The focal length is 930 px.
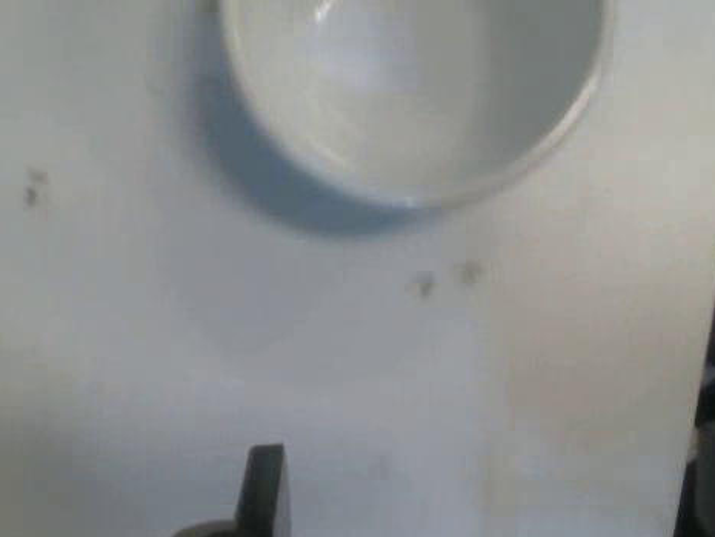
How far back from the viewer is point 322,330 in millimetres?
414

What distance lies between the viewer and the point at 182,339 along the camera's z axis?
1.347ft

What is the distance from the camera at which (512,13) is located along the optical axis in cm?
41.0

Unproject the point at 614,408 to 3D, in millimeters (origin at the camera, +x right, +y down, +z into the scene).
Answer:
(112, 61, 411)

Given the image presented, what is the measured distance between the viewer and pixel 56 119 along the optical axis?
16.27 inches

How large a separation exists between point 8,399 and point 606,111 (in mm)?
292

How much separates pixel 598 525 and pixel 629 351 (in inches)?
3.03

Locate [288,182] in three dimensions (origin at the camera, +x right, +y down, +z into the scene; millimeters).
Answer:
(-31, -39, 415)

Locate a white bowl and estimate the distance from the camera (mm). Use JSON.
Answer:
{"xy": [411, 63], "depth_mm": 412}

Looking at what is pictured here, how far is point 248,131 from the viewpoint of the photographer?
416mm

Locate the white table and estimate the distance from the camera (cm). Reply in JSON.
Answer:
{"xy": [59, 325], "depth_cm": 40.9}

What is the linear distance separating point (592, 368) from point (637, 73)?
0.13 meters

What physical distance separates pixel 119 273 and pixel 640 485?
0.25m

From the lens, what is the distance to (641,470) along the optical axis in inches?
16.13

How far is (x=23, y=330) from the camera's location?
40.8 centimetres

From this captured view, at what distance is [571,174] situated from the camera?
415mm
